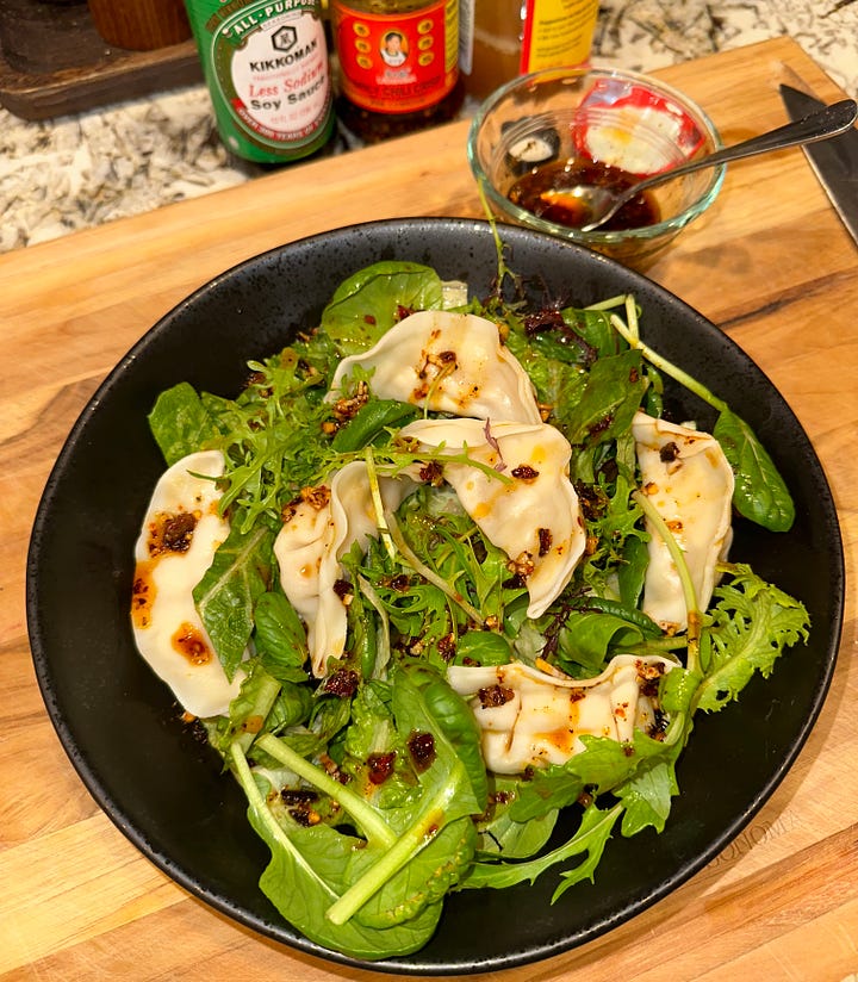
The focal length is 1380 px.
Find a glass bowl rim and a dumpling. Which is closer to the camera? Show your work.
Glass bowl rim: at (596, 234), depth ≈ 52.3 cm
Dumpling: at (176, 579), depth ≈ 47.0 cm
Comparison: 47.0 < 52.3
Closer to the camera: dumpling
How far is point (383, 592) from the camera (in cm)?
45.3
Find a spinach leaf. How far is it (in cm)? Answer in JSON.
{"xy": [321, 882], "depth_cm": 41.3}
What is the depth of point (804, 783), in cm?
46.6
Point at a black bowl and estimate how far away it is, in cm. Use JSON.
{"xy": [188, 774], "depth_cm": 44.5}
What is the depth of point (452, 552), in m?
0.460
